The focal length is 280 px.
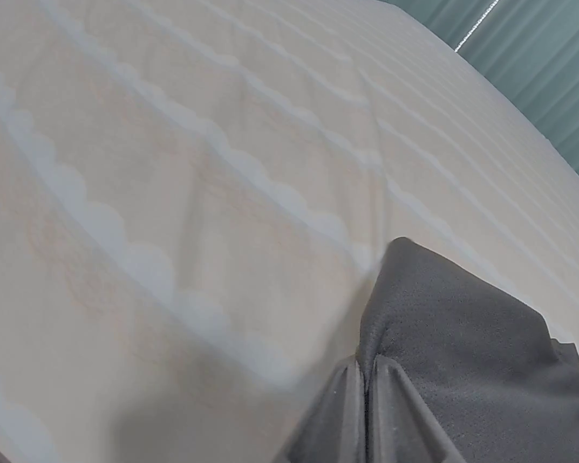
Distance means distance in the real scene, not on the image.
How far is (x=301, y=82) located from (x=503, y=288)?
0.252 meters

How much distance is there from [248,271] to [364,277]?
0.202 feet

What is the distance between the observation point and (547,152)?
626mm

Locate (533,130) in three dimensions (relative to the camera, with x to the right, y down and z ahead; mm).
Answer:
(890, -387, 744)

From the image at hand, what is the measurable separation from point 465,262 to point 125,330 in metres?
0.211

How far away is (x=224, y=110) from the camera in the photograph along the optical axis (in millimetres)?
178

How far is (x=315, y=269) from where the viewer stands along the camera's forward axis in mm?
140

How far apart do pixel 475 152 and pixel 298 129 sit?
26.3cm

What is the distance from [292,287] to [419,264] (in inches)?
2.77

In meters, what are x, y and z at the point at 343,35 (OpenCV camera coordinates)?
(0.065, -0.293, 0.357)

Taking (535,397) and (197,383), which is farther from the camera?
(535,397)

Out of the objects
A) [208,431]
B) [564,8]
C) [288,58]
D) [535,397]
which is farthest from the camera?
[564,8]

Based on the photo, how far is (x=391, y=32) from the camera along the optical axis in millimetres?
525

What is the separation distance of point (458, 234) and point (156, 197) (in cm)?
21.1

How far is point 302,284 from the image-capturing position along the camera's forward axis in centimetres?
13.3

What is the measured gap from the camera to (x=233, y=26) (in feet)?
0.823

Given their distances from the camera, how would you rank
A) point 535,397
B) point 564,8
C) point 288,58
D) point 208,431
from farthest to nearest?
point 564,8 > point 288,58 > point 535,397 > point 208,431

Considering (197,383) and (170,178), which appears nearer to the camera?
(197,383)

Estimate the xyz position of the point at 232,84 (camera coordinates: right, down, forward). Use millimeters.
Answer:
(-46, -106, 195)

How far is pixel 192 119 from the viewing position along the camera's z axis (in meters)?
0.164

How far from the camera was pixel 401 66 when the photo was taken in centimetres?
38.5

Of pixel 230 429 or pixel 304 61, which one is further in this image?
pixel 304 61

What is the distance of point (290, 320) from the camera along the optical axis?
0.122 metres
